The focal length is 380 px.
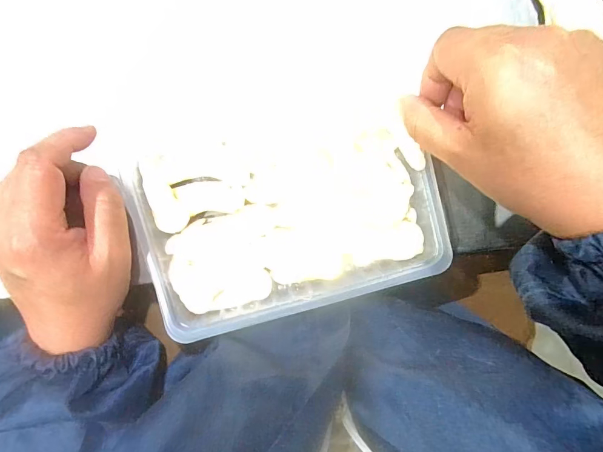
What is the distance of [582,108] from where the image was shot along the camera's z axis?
16.8cm

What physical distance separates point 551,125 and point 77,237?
0.252 m

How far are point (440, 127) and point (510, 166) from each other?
4.7 centimetres

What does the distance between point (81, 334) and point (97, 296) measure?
0.029m

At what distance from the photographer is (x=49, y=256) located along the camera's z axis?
209 mm

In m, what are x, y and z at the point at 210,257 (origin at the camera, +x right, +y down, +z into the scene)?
(-0.066, 0.023, 0.272)

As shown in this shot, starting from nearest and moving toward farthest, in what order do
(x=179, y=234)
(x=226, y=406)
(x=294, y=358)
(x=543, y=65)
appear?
(x=543, y=65) → (x=226, y=406) → (x=294, y=358) → (x=179, y=234)

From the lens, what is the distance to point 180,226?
265mm

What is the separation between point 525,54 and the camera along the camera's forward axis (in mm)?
173

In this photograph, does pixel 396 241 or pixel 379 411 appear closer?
pixel 379 411

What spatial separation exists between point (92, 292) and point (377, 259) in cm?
19.5

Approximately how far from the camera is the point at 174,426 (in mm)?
194

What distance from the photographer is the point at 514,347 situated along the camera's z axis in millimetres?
229

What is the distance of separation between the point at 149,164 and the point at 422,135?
0.180 meters

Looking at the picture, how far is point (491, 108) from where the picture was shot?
18.4cm

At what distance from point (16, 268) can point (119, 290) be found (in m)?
0.058

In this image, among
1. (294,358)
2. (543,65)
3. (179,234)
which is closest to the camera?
(543,65)

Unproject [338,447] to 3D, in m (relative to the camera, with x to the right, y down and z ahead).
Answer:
(0.017, 0.104, 0.172)

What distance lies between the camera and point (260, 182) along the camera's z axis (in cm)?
27.3

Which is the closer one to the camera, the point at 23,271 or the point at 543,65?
the point at 543,65

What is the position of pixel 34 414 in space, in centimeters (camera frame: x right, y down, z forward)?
(-15.8, 11.1, 21.4)

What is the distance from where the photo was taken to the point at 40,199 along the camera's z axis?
0.675 feet

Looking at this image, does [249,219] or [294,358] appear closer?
[294,358]
